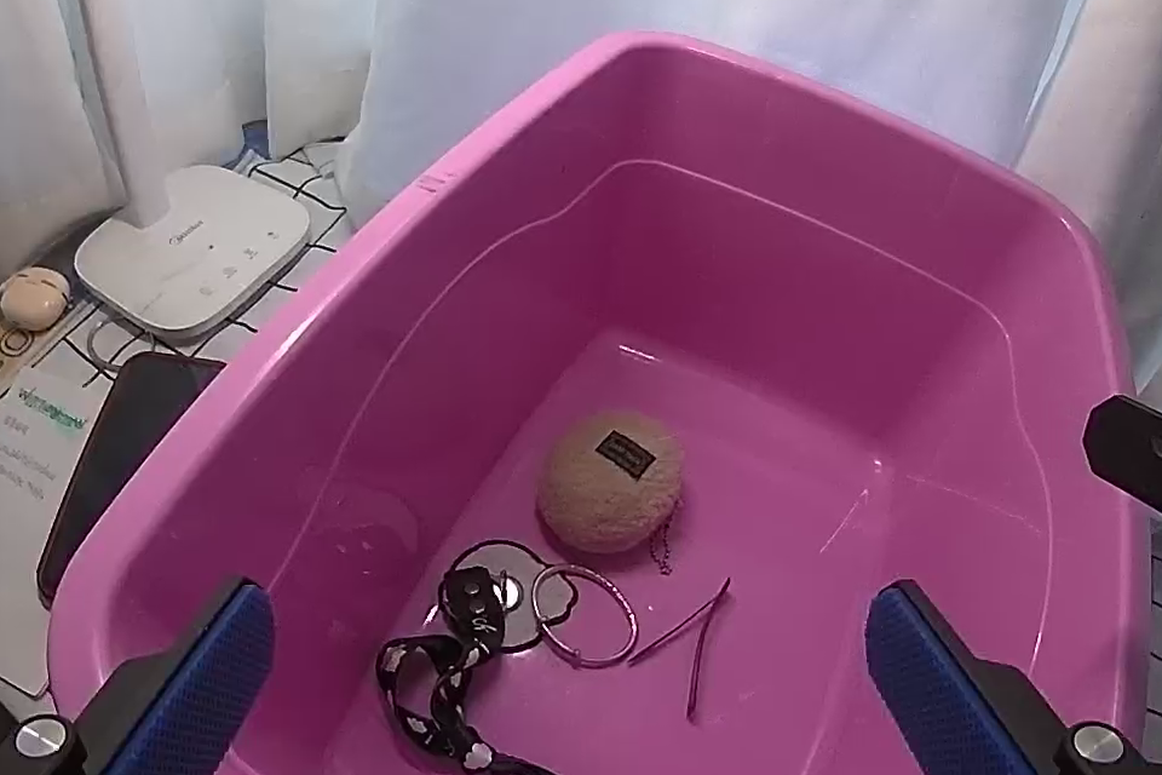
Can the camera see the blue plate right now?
No
The pink plastic tub near column 282, row 342 — depth? In inches, please. If it isn't there, say "can't see it".
7.1 inches
Locate a bent pink pin and estimate the distance from the camera (inches). If it isn't there, say "can't see it".
column 700, row 644, 13.0 inches
Before I do anything, I need to know how wide the tan fuzzy ball is. In inches, please. If it isn't there, say "can't see it".
2.7 inches
